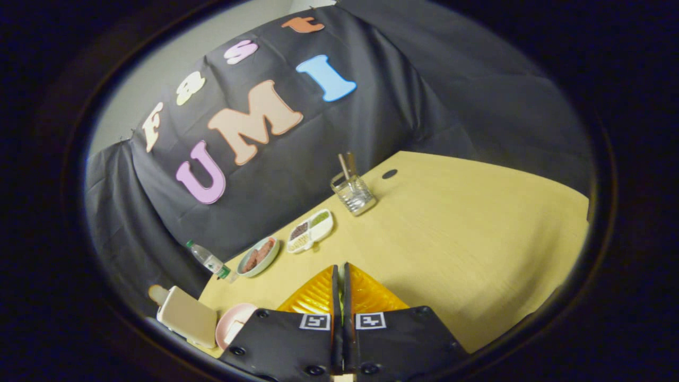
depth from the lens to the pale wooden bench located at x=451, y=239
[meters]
0.235
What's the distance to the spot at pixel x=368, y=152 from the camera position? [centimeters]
75.5
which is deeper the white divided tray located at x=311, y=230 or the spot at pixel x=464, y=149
spot at pixel x=464, y=149
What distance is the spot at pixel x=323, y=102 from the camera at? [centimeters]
67.3
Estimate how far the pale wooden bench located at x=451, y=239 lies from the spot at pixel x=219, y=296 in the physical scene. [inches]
29.7
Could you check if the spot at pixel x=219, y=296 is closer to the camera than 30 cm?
no
